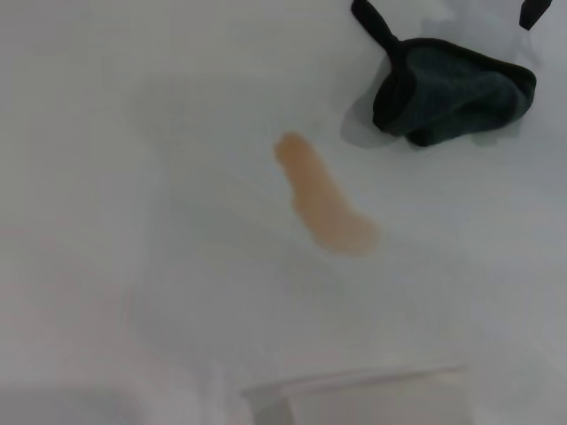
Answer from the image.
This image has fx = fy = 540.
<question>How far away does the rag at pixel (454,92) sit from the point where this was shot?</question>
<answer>~30.5 centimetres</answer>
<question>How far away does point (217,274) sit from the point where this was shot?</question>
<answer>~25.3 centimetres</answer>
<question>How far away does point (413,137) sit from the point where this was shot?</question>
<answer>~32.1 centimetres</answer>
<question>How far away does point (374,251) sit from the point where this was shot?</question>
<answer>~28.4 centimetres</answer>
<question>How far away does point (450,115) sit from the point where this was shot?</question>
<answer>~31.2 centimetres</answer>
